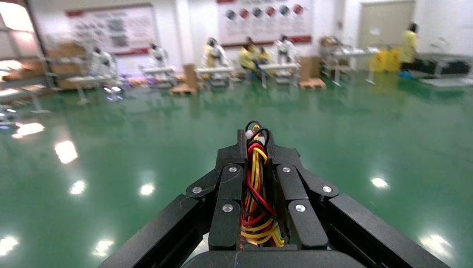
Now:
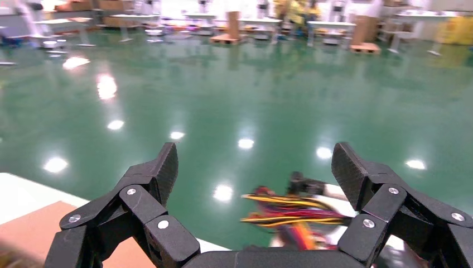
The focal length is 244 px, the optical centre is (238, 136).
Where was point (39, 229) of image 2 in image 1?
out of view
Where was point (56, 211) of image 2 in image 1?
out of view
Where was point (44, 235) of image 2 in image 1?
out of view
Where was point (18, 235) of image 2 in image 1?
out of view
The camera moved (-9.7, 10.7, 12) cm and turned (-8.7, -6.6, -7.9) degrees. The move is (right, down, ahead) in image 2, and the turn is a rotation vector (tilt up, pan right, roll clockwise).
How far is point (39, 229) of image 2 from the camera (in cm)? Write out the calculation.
Same point in image 1: out of view, so can't triangulate
Depth: about 42.6 cm
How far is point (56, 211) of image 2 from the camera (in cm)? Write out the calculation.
Same point in image 1: out of view, so can't triangulate
Depth: about 48.2 cm
